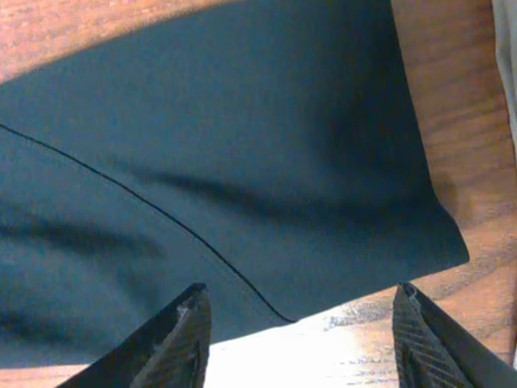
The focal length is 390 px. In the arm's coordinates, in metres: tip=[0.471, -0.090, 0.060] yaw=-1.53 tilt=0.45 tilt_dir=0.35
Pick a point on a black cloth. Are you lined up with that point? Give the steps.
Black cloth: pixel (200, 155)
Spot straight below the gripper: (323, 257)
Error right in the image ≈ -0.055 m
Error up in the image ≈ 0.042 m
Image right, in the arm's axes = (cos(yaw), sin(yaw)) = (cos(-1.53), sin(-1.53)) = (0.041, -0.999)
Image up, in the arm's axes = (-sin(yaw), cos(yaw)) = (0.999, 0.041)
Move = error right · image right + error up · image up = -0.055 · (0.041, -0.999) + 0.042 · (0.999, 0.041) = (0.040, 0.057) m
Target = tip + move = (0.471, -0.090) + (0.040, 0.057) = (0.511, -0.033) m
Length of the move = √(0.040² + 0.057²) = 0.070 m
Lined up (within 0.02 m)? 0.070 ≥ 0.02, so no
